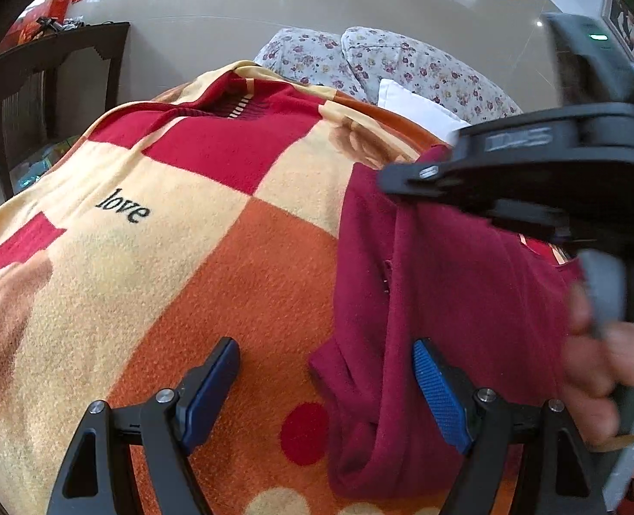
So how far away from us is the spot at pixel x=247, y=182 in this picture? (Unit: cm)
approx. 18.0 centimeters

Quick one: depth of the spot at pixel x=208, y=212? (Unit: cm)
approx. 15.9 centimeters

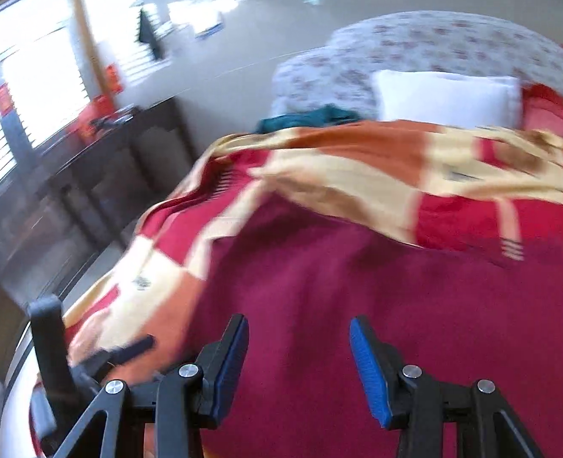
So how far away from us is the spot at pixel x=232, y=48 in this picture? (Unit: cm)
approx. 111.5 centimeters

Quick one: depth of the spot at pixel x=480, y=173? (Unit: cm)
approx. 28.7 centimeters

